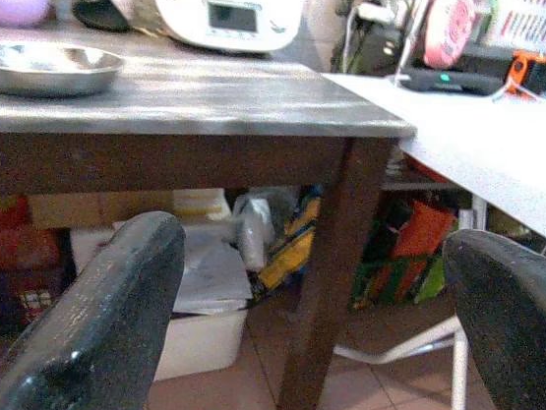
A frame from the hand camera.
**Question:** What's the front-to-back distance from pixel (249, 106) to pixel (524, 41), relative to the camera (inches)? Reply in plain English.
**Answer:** Looks like 17.4 inches.

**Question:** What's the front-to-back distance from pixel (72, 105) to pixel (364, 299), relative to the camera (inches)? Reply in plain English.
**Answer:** Looks like 29.2 inches.

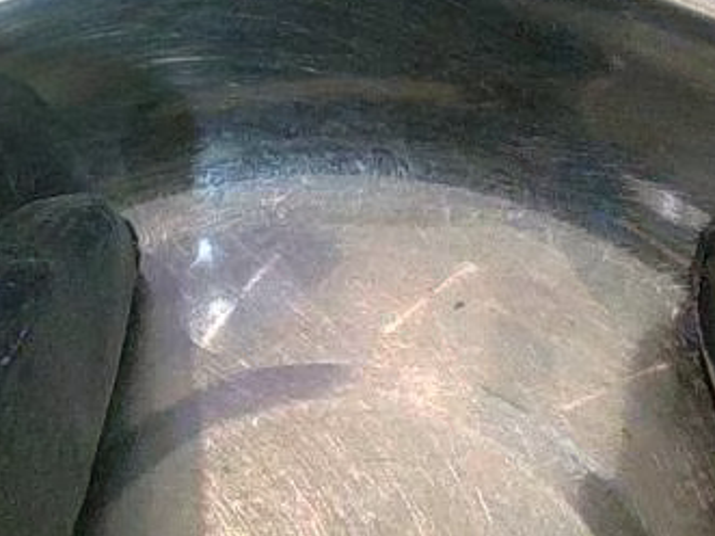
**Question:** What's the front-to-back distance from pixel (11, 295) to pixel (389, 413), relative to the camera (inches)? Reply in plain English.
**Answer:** Looks like 1.2 inches.

